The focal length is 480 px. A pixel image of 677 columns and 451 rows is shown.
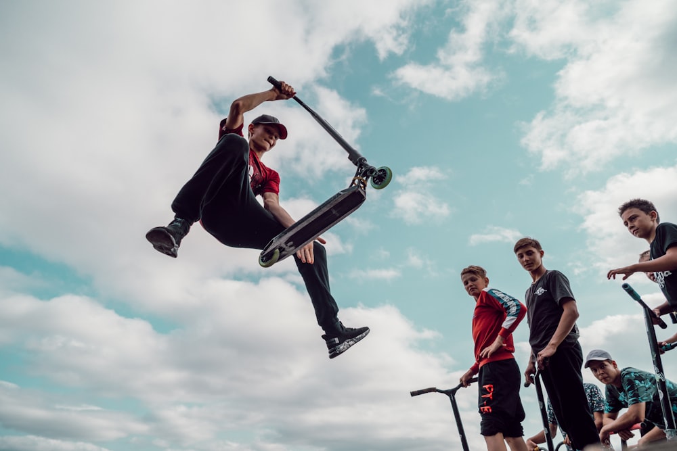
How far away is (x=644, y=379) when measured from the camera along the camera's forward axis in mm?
5457

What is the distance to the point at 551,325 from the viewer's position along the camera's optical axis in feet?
16.2

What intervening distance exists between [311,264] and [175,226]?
4.60ft

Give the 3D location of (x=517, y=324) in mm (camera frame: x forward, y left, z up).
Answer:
(5172, -1944, -1073)

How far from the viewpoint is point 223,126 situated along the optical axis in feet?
15.8

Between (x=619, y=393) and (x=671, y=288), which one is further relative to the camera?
(x=619, y=393)

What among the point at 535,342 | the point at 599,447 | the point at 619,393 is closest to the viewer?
the point at 599,447

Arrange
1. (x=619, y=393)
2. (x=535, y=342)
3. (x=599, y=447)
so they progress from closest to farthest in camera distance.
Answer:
(x=599, y=447) < (x=535, y=342) < (x=619, y=393)

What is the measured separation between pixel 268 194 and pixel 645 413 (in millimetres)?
4924

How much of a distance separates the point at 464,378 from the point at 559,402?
1291 millimetres

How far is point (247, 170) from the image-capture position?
14.8ft

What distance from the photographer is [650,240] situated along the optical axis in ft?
16.2

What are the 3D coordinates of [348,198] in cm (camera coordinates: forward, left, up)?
(434, -9, 25)

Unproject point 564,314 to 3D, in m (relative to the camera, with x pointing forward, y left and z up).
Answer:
(4.77, -2.26, -0.89)

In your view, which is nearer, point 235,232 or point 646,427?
point 235,232

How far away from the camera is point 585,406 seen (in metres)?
4.48

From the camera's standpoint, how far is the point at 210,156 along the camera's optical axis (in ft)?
14.4

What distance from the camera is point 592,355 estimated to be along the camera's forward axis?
6090 millimetres

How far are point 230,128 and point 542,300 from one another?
3710 mm

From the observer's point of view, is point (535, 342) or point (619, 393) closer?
point (535, 342)

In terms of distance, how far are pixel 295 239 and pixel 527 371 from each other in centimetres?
285

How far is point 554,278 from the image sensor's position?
5109 mm

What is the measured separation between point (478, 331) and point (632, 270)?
1856 mm
